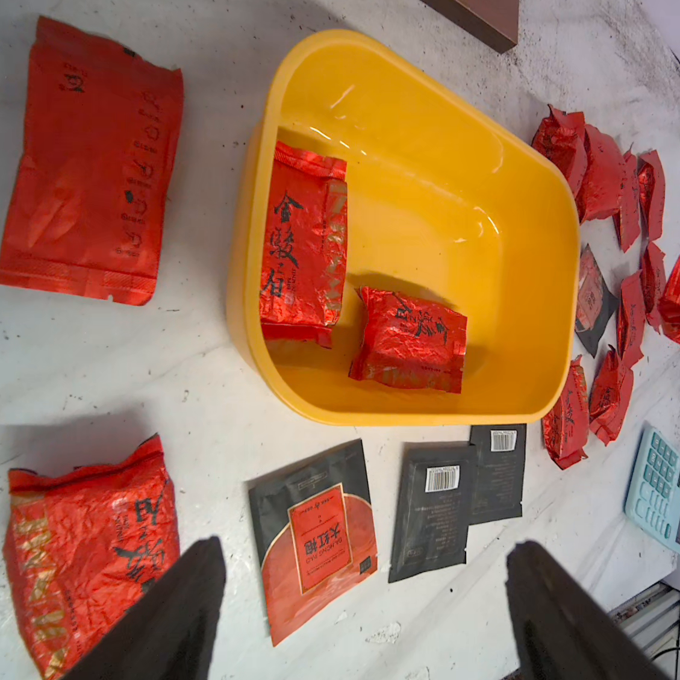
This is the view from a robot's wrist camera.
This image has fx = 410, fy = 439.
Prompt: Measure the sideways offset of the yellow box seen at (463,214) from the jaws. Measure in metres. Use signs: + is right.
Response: 0.071

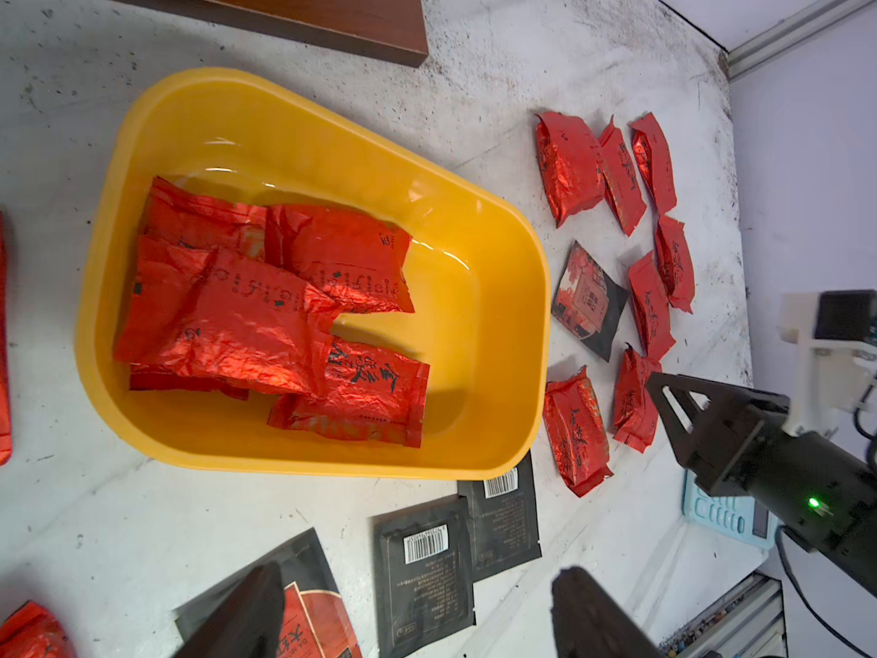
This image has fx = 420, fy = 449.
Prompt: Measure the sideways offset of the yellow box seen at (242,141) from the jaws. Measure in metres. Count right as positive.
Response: -0.095

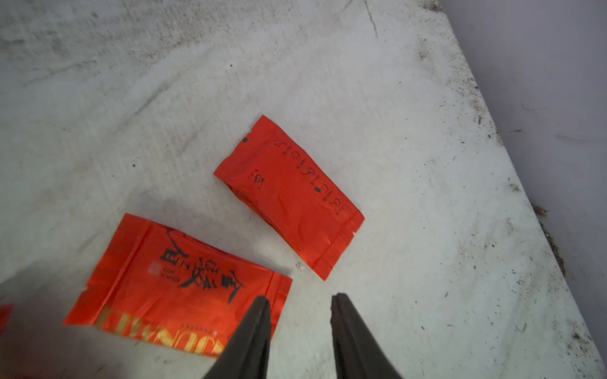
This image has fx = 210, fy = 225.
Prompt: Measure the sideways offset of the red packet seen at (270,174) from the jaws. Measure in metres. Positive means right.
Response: -0.020

